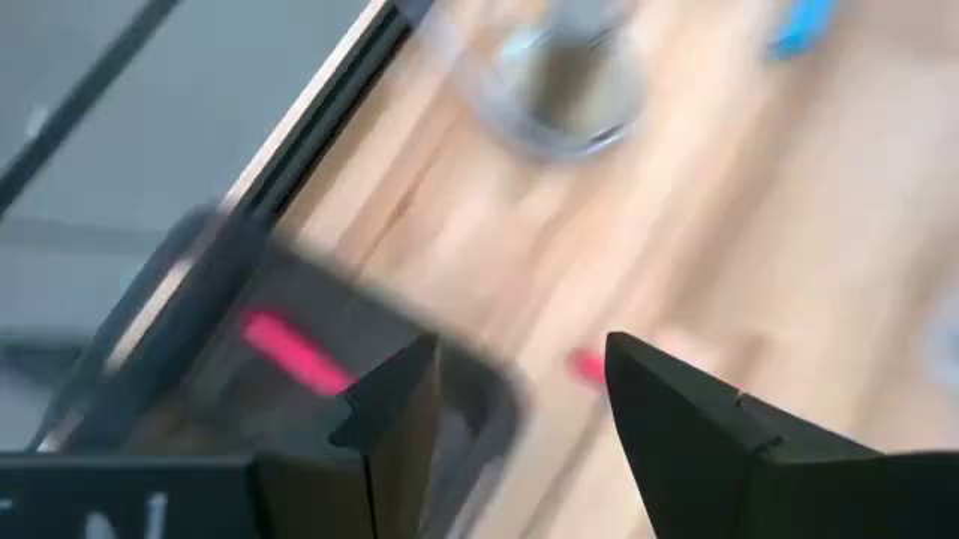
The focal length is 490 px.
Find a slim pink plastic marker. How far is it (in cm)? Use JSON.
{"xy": [294, 355], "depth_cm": 30.0}
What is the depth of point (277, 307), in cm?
30.8
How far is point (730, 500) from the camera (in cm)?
6.3
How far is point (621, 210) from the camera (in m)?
0.324
